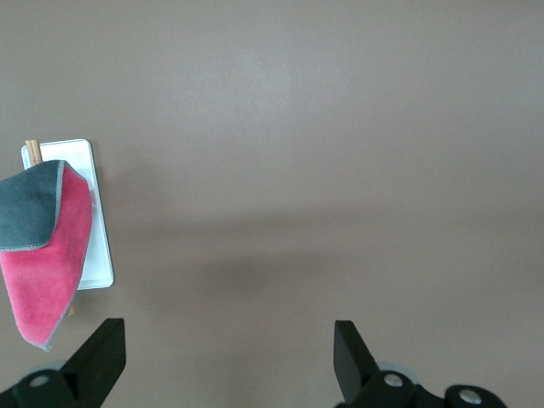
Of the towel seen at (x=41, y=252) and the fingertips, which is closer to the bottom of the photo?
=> the fingertips
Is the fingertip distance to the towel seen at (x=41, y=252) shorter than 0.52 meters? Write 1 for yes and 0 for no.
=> 1
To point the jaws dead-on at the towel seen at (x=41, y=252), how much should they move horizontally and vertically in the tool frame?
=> 0.262 meters to the left / 0.040 meters down
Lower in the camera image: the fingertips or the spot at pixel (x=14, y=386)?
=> the spot at pixel (x=14, y=386)
